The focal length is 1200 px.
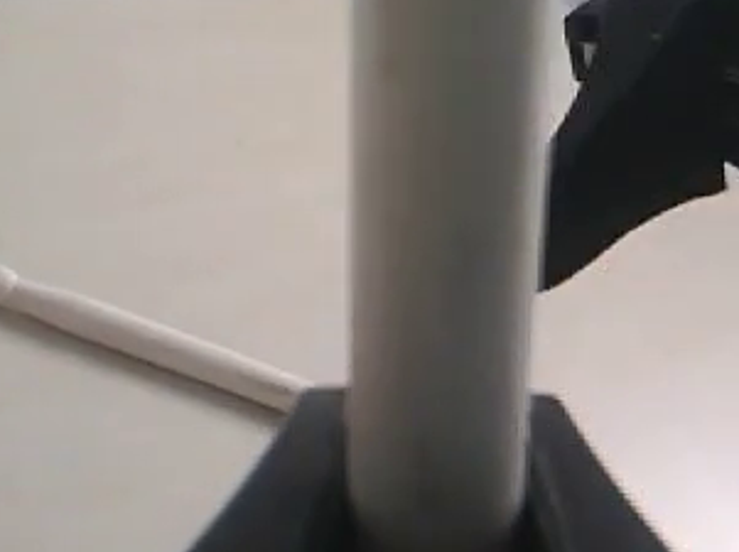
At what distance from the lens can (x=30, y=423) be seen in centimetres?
42.6

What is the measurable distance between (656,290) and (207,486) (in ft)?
1.149

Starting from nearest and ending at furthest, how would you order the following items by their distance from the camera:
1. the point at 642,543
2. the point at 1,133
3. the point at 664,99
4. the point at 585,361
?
the point at 642,543 < the point at 664,99 < the point at 1,133 < the point at 585,361

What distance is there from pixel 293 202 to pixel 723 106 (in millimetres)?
342

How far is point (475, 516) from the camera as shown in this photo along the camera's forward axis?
0.290 ft

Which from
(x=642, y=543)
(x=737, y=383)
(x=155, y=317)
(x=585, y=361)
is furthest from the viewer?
(x=737, y=383)

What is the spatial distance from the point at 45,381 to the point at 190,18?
32.2 cm

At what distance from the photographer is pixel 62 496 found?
0.409 metres

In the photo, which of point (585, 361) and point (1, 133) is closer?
point (1, 133)

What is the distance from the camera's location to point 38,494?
40.6 centimetres

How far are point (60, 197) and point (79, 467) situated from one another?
0.148m

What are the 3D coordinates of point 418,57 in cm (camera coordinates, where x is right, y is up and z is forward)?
(0.3, 1.3, 7.2)

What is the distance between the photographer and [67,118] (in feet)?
1.881

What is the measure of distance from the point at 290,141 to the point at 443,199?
1.891 ft

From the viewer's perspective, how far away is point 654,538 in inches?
3.54

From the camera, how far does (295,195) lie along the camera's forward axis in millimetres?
607

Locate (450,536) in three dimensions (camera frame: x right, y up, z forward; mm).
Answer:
(6, -18, 89)

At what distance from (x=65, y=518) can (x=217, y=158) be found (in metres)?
0.243

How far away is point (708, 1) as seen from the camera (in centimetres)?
27.2

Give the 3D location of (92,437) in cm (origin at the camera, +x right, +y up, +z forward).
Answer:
(-9.6, -5.5, 43.4)

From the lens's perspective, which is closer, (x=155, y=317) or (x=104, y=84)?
(x=155, y=317)

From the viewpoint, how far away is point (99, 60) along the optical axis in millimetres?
625

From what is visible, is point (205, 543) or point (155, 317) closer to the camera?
point (205, 543)
